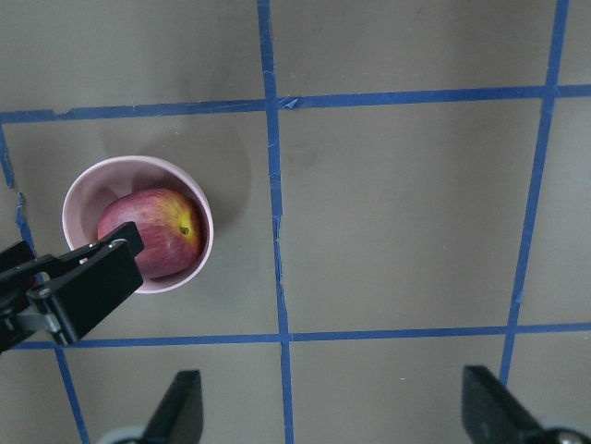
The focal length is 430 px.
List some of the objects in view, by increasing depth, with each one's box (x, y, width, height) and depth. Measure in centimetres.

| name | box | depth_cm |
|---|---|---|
| red apple | [98, 188, 104, 90] | 34.5 |
| pink bowl | [62, 155, 151, 138] | 36.4 |

